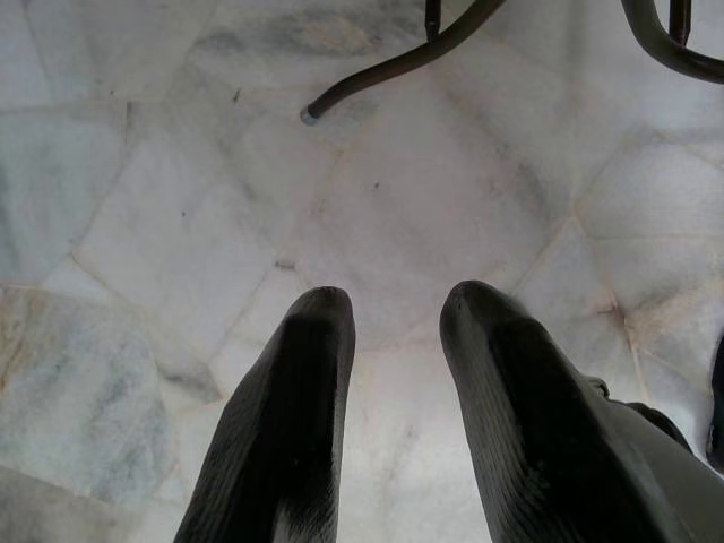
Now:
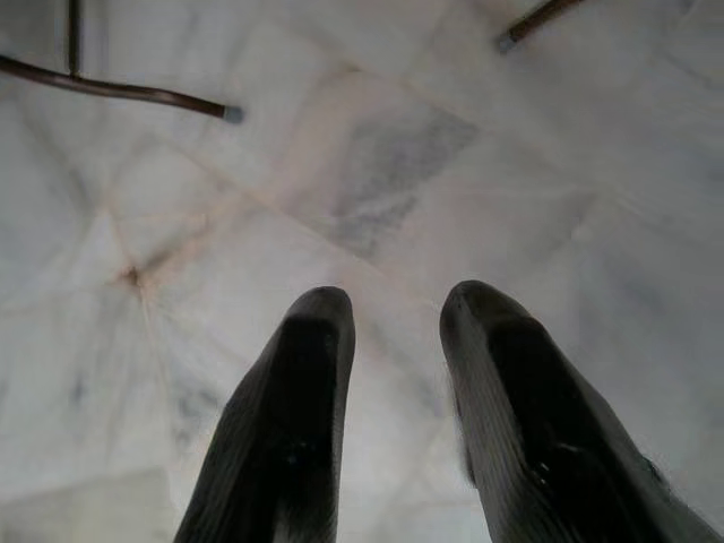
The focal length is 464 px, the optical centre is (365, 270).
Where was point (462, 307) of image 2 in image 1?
on the gripper
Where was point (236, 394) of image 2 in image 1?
on the gripper
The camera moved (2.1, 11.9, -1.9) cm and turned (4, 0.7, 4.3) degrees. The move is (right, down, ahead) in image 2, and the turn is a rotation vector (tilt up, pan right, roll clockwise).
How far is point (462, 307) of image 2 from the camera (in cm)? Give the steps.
Match in image 1: it moves with the camera, so can't triangulate
Estimated depth ≈ 8.8 cm
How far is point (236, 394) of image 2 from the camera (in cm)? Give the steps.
Match in image 1: it moves with the camera, so can't triangulate
Estimated depth ≈ 7.5 cm
